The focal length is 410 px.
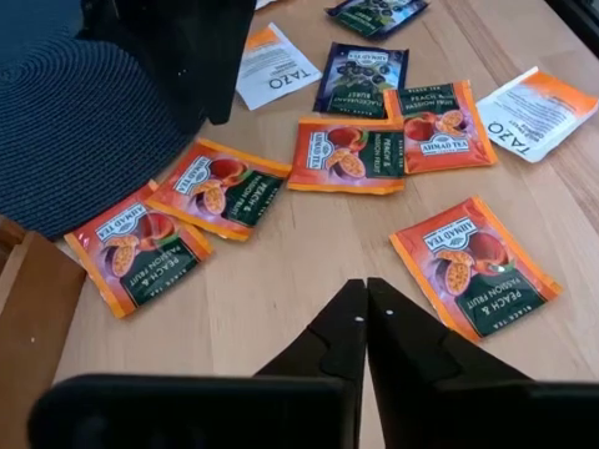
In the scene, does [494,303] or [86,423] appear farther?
[494,303]

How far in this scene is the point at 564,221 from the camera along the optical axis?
23.7 centimetres

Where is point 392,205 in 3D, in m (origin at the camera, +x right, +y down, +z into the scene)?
(0.060, -0.012, 0.255)

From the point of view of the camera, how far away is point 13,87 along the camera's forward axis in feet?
1.130

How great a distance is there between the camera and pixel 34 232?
21.1 centimetres

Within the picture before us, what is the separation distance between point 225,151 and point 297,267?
0.106 metres

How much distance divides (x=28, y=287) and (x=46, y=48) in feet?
0.876

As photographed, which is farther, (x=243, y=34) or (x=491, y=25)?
(x=491, y=25)

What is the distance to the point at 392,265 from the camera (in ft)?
0.768

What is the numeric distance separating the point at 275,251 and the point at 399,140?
0.382ft

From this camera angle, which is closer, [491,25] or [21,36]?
[491,25]

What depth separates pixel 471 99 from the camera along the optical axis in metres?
0.291

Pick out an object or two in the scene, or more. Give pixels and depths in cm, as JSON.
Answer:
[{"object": "red-orange sachet", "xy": [476, 265], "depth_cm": 22.3}]

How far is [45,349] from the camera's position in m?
0.214

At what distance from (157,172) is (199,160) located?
30 mm

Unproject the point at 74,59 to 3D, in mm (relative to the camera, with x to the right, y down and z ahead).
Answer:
(-195, -143, 360)

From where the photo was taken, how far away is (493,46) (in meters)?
0.326

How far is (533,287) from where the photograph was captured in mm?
213
